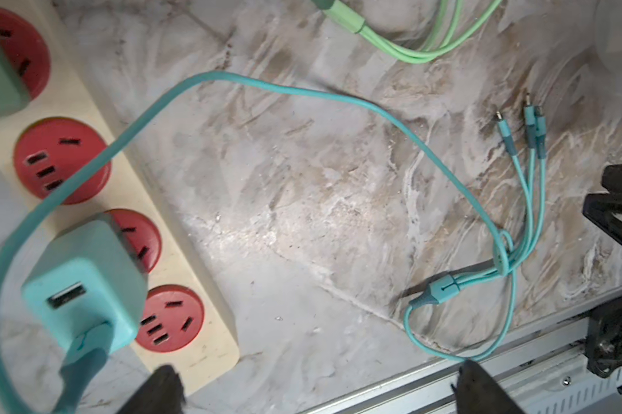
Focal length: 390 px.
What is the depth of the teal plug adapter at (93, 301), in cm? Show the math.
Physical size ~ 4.9 cm
Opposite edges: (55, 237), (121, 347)
Size in the image = sqrt((121 - 55)**2 + (347 - 237)**2) = 128 px
Depth = focal length * physical size / size in the image = 390 * 4.9 / 128 = 14.9 cm
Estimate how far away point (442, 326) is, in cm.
31.3
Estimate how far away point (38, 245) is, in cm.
19.8
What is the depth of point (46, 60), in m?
0.16
